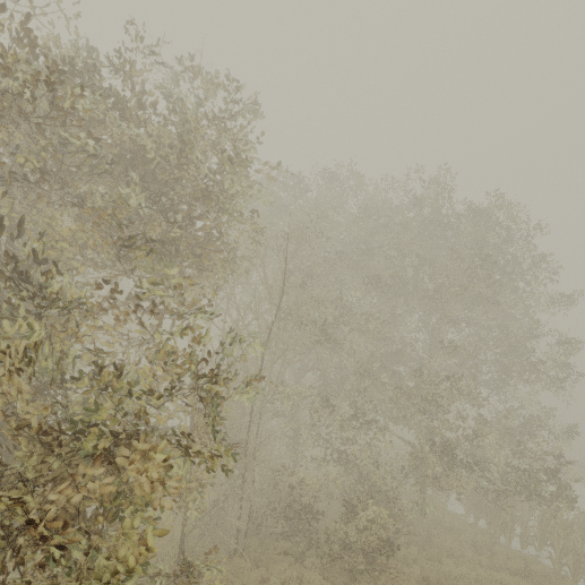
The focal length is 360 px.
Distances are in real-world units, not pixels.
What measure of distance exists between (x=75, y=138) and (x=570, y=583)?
61.5 feet

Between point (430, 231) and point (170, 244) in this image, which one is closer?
point (170, 244)

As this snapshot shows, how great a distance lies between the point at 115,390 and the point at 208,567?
5.23 metres

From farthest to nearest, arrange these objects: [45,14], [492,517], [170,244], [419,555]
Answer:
[492,517] → [419,555] → [170,244] → [45,14]

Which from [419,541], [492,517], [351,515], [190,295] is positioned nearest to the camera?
[190,295]

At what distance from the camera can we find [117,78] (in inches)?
265

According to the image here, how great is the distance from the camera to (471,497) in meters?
16.7

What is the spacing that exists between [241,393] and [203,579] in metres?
5.42

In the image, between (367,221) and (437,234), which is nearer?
(437,234)

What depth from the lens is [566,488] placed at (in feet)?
41.5

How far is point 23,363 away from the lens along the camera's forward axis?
3.40m

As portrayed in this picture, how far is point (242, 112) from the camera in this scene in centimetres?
731

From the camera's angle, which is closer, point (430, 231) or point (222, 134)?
point (222, 134)

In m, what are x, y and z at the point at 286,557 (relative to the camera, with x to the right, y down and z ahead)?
(-0.17, 8.83, 11.58)

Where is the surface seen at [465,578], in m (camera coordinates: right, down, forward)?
(5.38, 8.87, 10.54)

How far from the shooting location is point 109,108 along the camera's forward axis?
6303mm

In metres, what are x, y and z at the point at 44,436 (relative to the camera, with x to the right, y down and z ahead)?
(-2.73, 1.59, 4.00)

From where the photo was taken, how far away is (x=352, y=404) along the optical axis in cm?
1271

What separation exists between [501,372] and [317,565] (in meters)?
11.9

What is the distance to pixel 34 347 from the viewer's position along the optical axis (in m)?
3.42

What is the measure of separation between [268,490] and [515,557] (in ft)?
32.6
